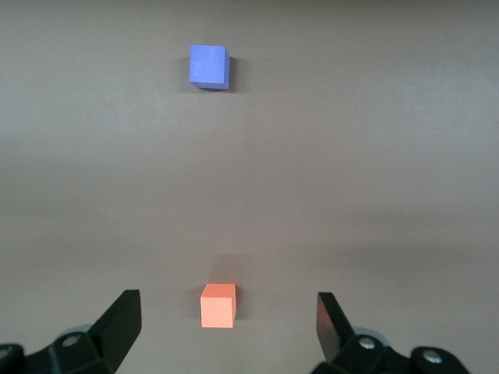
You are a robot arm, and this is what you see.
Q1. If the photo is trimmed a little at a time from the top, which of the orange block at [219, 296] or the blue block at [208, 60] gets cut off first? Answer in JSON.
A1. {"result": "the blue block"}

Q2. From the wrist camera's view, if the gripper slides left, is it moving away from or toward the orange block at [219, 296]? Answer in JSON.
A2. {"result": "toward"}

